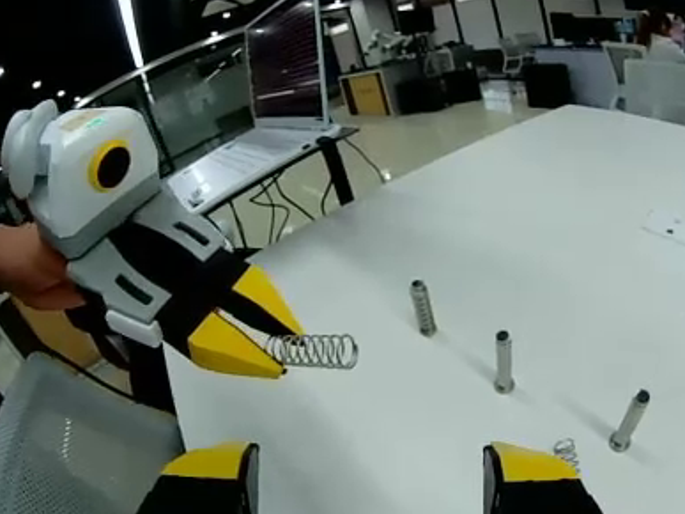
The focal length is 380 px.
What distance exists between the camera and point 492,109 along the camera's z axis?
4237 millimetres

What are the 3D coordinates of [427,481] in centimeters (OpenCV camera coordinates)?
(5.7, 15.4, 22.0)

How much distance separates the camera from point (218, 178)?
0.56 meters

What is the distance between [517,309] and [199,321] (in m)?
0.29

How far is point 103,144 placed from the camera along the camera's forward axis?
149 mm

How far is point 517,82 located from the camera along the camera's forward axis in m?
4.38

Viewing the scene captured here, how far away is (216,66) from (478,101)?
13.520 feet

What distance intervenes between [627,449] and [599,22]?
5715 millimetres

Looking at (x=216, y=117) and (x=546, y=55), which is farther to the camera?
(x=216, y=117)

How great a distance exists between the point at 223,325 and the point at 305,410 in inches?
6.64

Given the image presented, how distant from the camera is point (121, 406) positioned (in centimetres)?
30.2

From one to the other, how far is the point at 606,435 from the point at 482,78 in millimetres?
5516

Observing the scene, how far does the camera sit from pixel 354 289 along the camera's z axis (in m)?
0.45

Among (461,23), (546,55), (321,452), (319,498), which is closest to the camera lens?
(319,498)

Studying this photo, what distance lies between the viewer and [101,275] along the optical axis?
0.560 feet

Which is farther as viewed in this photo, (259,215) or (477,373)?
(259,215)

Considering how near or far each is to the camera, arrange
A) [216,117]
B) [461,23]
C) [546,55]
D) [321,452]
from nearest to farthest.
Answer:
[321,452] < [546,55] < [461,23] < [216,117]

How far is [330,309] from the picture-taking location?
424mm

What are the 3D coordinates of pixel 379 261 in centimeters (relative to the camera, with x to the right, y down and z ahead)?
(4.8, 0.5, 47.9)

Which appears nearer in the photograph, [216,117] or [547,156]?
[547,156]

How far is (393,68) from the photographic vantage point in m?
4.69

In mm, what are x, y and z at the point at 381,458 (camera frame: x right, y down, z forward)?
(28, 148, 248)

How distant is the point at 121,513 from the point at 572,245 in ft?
1.73
